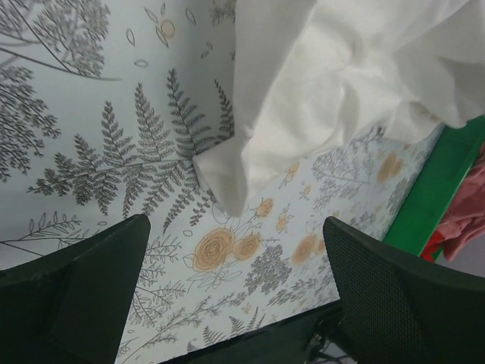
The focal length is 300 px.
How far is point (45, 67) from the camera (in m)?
0.12
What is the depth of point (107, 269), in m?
0.10
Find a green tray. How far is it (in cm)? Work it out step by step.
Location: (453, 155)
Opposite edges: (421, 172), (456, 191)
Apparent size = √((456 − 421)² + (191 − 172)²) = 40 px
True size ≈ 6.2 cm
Depth = focal length × true size ÷ apparent size = 300 × 6.2 ÷ 40 = 46.5 cm
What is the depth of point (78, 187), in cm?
14.7
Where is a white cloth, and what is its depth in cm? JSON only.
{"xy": [327, 68], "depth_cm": 17.3}
